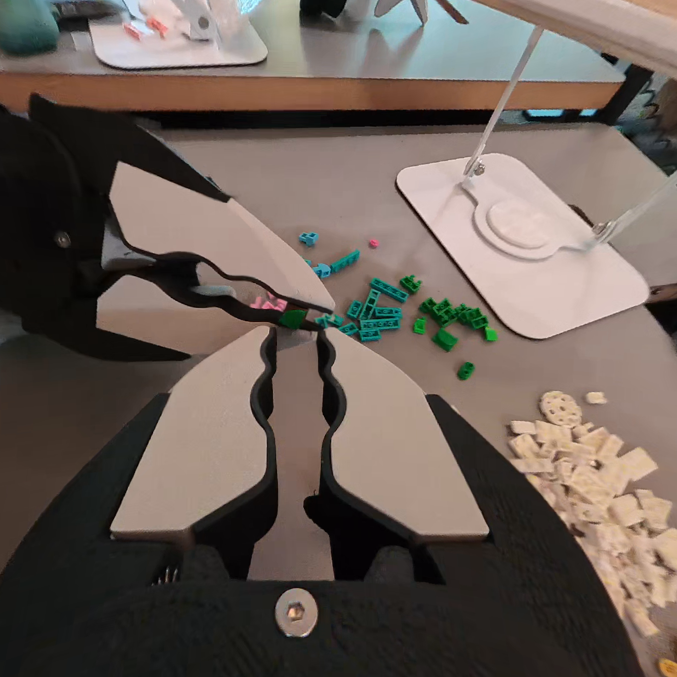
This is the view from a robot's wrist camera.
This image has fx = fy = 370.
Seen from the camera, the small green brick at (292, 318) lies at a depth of 0.146 meters.
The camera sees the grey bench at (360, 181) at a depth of 0.398 meters.
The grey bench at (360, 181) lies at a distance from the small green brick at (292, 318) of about 0.297 meters.
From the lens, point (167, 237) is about 0.134 meters away.
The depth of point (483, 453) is 0.082 meters.
